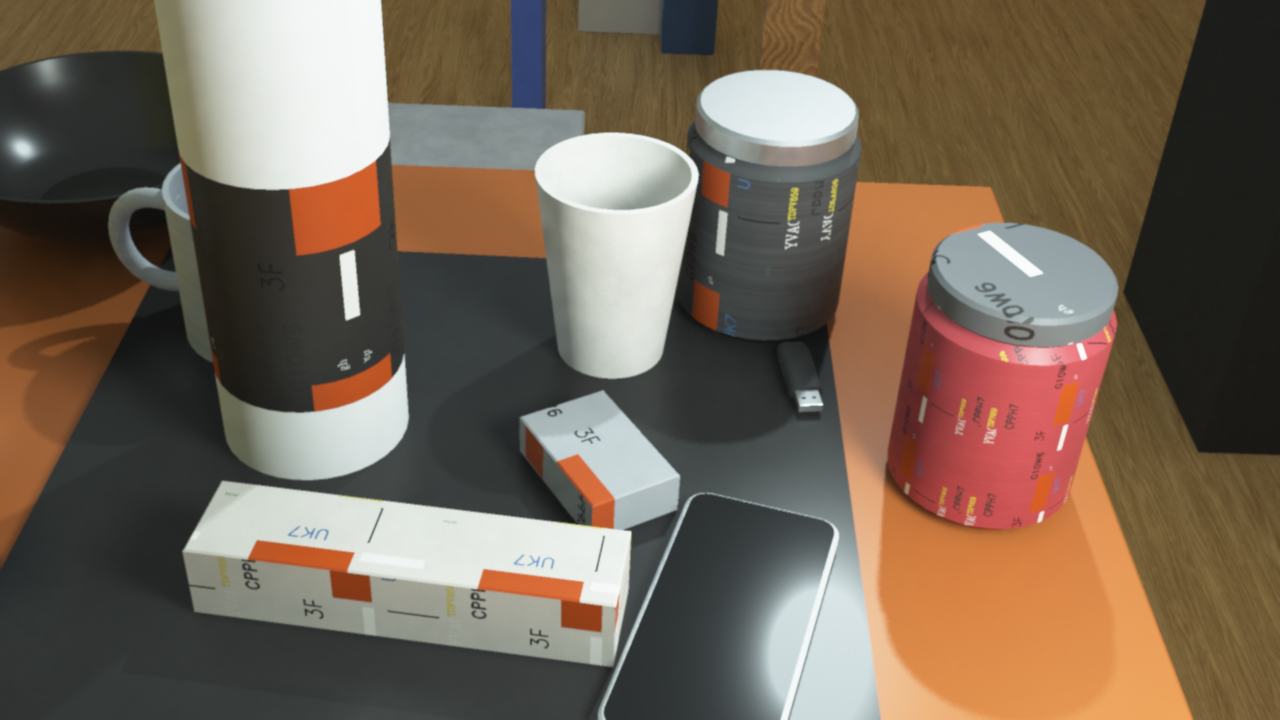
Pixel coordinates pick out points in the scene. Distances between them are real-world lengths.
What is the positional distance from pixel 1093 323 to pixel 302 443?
35.2cm

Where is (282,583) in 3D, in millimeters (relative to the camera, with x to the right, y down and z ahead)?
(-145, 91, 597)

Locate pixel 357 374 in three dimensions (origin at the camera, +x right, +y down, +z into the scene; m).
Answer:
(-0.127, 0.007, 0.661)

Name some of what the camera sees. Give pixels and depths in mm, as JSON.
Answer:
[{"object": "box", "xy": [599, 463], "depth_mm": 669}]

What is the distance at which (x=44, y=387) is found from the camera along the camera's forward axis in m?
0.74

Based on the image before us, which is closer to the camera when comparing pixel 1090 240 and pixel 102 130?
pixel 102 130

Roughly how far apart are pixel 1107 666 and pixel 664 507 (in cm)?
20.2

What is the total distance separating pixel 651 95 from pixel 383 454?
2430mm

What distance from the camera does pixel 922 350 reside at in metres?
0.65

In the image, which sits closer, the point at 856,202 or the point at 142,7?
the point at 856,202

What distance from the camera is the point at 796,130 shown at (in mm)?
724

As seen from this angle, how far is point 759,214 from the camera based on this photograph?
0.73m

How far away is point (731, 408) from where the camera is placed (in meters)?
0.74

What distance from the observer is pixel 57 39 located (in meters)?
3.15

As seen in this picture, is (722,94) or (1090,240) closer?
(722,94)

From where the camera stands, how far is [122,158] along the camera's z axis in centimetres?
90.6

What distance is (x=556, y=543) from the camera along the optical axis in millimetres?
605

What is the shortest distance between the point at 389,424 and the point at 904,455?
242 millimetres
